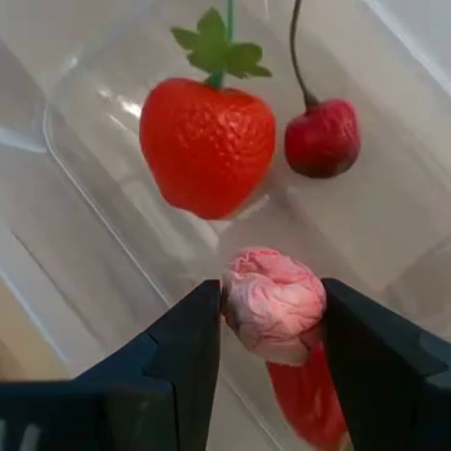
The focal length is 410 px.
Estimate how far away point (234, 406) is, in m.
0.14
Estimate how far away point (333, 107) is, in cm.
13.4
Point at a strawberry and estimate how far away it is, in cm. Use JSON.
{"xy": [208, 125], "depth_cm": 11.4}
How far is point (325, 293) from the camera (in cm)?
9.8
